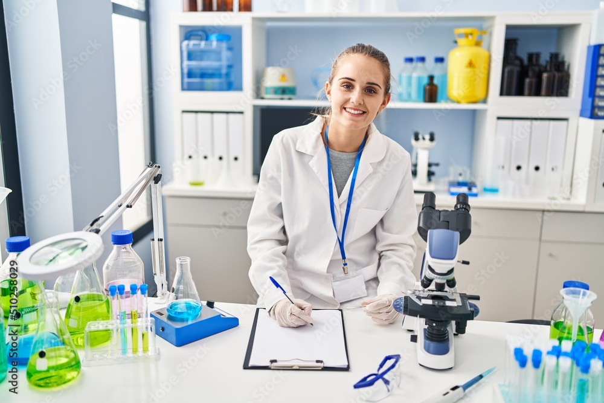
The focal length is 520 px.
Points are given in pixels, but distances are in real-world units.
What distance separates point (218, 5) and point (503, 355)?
232 centimetres

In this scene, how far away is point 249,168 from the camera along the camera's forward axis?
2871mm

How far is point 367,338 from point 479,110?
206 cm

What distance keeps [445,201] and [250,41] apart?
4.30 feet

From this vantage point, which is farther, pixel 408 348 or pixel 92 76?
pixel 92 76

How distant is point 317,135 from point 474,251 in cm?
135

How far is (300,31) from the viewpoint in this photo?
3.07m

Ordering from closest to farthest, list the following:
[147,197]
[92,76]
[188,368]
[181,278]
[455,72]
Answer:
[188,368], [181,278], [92,76], [455,72], [147,197]

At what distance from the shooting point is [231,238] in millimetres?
2850

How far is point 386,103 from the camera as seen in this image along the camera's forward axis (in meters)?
1.76

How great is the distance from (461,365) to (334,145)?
0.87 meters

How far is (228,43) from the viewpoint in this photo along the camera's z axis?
298 centimetres

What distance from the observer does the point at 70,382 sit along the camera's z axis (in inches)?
42.0

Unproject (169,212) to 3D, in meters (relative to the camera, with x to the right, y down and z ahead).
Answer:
(-0.73, 0.06, 2.86)

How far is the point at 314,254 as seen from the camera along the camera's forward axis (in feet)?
5.61

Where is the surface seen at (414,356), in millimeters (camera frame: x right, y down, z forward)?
(259, 356, 1196)

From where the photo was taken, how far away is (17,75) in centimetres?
205

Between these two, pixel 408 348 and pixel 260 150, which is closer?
pixel 408 348

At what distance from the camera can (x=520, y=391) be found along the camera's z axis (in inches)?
36.7

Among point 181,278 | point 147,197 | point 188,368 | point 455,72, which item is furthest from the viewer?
point 147,197

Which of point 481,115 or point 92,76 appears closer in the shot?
point 92,76

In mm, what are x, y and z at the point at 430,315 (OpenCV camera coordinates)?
(271, 241, 1101)

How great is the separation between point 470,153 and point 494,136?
406 mm
